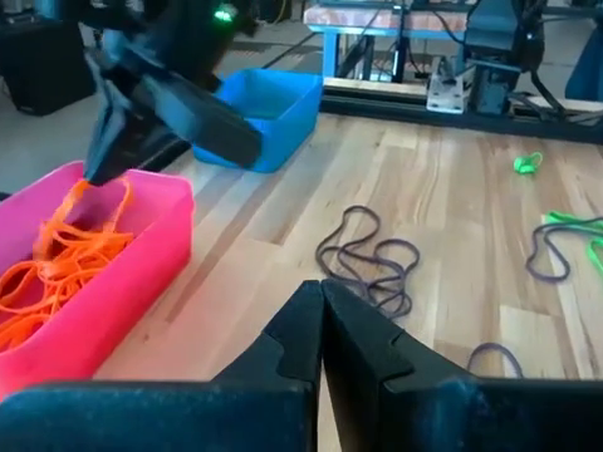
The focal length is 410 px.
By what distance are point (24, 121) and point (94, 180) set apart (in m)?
3.315

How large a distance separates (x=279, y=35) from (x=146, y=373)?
198.73 inches

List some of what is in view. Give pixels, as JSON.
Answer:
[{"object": "band", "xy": [70, 201]}]

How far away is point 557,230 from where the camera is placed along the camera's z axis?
384mm

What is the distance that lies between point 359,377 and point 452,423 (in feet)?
0.098

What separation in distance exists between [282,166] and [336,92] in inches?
9.50

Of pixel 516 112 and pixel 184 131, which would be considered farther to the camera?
pixel 516 112

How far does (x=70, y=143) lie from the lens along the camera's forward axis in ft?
8.513

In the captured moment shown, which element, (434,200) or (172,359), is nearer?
(172,359)

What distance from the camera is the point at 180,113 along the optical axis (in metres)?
0.189

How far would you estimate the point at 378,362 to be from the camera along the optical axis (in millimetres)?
64

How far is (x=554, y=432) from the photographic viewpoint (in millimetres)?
37

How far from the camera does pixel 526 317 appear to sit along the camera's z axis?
0.297 metres

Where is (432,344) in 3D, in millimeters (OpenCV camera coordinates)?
(88, 80, 276)

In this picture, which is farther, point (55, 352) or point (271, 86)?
point (271, 86)

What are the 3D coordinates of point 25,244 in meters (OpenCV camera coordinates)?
(-0.219, 0.014, 0.313)

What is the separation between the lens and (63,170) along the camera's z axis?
336 millimetres

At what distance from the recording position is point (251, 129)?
210 millimetres
